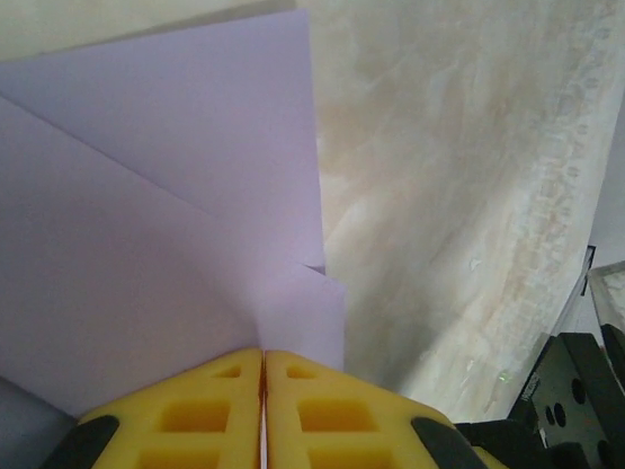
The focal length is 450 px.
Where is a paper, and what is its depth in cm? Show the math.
Pixel: (57, 268)
Edge pixels: (23, 387), (139, 177)
Span in the image = √((139 - 23)² + (387 - 177)²) = 240 px
Real span ≈ 3.3 cm
Depth = focal length · real span / span in the image = 450 · 3.3 / 240 = 6.2 cm
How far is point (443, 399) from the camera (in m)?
0.217
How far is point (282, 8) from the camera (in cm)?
8.0
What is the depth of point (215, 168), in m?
0.077
